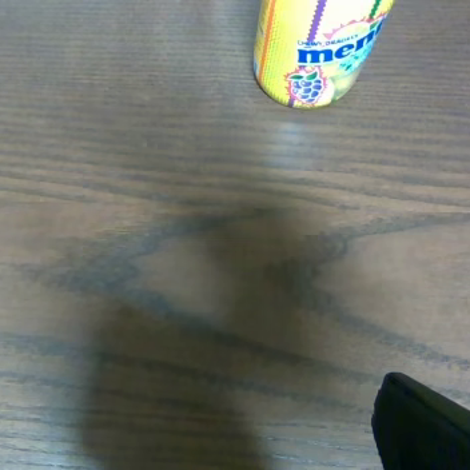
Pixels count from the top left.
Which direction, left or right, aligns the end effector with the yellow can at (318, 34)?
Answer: right
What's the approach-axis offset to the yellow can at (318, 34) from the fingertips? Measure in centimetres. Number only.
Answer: 13.6
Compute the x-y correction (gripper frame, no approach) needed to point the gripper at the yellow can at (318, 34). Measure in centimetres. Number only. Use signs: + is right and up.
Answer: 6.4, 7.0
